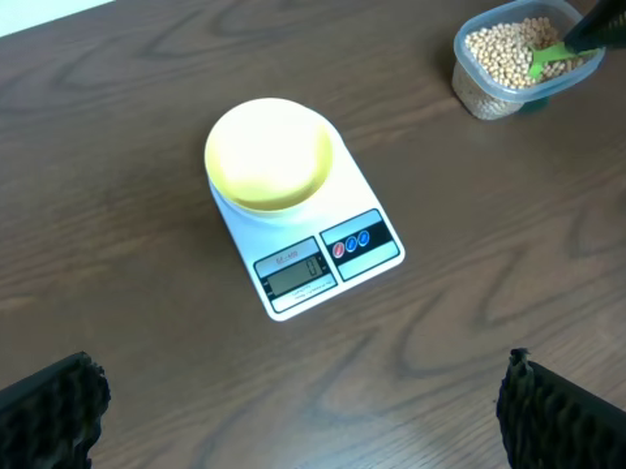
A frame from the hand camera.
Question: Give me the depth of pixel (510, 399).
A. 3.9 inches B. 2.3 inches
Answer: A. 3.9 inches

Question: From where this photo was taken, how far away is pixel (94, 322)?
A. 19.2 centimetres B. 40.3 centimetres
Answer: B. 40.3 centimetres

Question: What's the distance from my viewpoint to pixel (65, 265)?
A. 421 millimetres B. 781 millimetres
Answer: A. 421 millimetres

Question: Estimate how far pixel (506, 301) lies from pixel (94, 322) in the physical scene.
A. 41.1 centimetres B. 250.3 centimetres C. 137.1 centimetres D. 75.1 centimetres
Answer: A. 41.1 centimetres

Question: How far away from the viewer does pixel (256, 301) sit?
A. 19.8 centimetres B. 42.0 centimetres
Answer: B. 42.0 centimetres

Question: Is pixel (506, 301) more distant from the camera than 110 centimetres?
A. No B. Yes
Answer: A. No

